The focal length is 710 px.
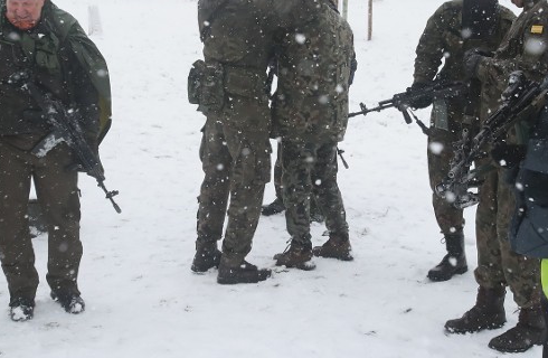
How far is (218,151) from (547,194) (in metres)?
2.37

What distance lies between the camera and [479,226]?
13.6 feet

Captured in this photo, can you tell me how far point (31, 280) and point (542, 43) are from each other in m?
3.18

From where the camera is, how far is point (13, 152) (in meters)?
4.08

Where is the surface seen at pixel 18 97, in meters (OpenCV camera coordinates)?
(-1.48, -0.47, 4.01)

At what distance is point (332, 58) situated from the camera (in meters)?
4.92

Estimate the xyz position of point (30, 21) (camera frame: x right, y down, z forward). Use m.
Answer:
(-1.41, -0.91, 3.99)

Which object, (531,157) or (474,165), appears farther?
(474,165)

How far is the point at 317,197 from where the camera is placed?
5.27m

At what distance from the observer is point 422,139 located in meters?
8.72

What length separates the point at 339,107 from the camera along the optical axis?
504cm

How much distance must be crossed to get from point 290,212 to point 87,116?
1649 millimetres

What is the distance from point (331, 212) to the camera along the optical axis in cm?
530

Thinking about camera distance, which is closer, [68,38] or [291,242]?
[68,38]

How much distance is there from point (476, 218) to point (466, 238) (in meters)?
1.67

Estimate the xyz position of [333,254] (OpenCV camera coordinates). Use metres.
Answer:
(0.44, 0.55, 5.38)

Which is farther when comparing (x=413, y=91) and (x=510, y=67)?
(x=413, y=91)

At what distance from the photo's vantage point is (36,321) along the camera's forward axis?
13.9ft

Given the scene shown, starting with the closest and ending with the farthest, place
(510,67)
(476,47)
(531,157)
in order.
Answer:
(531,157) < (510,67) < (476,47)

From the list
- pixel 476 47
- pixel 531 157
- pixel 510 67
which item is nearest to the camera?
pixel 531 157

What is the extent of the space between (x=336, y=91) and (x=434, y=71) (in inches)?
26.1

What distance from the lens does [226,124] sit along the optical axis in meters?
4.66

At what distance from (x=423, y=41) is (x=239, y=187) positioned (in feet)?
5.16
